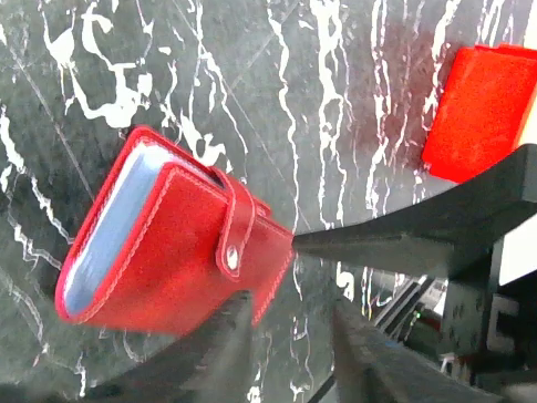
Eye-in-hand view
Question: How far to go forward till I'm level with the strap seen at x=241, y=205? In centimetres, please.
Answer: Around 5 centimetres

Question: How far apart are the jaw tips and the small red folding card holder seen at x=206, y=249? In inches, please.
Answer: Around 2 inches

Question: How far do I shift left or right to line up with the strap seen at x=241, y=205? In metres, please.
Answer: Left by 0.02 metres

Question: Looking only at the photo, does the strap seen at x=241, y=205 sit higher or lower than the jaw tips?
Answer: Higher

